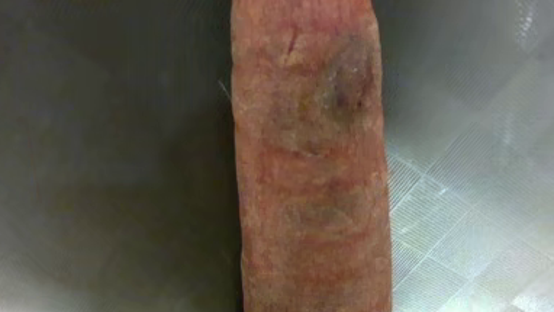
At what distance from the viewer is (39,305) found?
0.09 metres

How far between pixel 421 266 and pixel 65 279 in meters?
0.07

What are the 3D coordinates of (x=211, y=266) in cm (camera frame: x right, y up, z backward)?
(-1.2, -2.0, -8.5)

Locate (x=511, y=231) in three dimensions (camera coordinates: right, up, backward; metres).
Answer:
(0.045, -0.014, -0.086)

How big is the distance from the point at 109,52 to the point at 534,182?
0.07 metres

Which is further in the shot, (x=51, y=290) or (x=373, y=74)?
(x=51, y=290)

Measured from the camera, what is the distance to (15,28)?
2.60 inches

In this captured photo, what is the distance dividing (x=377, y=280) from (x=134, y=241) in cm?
4.4

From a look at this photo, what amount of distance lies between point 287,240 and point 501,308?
66 millimetres

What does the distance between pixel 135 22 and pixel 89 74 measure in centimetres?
1.0

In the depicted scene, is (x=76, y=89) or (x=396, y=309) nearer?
(x=76, y=89)

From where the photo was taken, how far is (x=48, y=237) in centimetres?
8.0

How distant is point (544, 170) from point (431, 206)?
2.1 cm

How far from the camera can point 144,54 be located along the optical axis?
6.8 cm

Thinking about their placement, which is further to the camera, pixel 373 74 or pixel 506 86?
pixel 506 86

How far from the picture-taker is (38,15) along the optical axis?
0.215 ft

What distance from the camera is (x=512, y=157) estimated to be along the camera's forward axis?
79mm

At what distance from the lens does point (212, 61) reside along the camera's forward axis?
0.07 m

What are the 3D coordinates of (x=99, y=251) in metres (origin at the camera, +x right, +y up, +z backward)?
(-0.030, -0.017, -0.082)

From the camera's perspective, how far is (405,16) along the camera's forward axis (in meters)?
0.07

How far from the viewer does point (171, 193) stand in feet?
0.26
